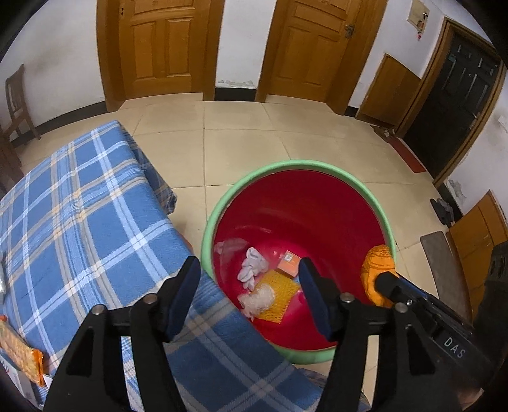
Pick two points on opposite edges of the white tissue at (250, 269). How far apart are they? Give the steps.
Real span ≈ 6.9 cm
Edge pixels: (241, 281), (261, 255)
Span in pixels = √((261 − 241)² + (281 − 255)²) = 33 px
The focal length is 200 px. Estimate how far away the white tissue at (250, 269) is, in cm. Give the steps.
Distance from the camera = focal length × real span ÷ span in pixels = 200 × 6.9 ÷ 33 = 41.8 cm
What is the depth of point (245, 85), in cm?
140.1
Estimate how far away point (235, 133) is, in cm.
119.7
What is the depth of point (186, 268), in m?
0.10
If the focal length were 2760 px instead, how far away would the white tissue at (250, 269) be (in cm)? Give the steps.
Distance from the camera = focal length × real span ÷ span in pixels = 2760 × 6.9 ÷ 33 = 577.1 cm
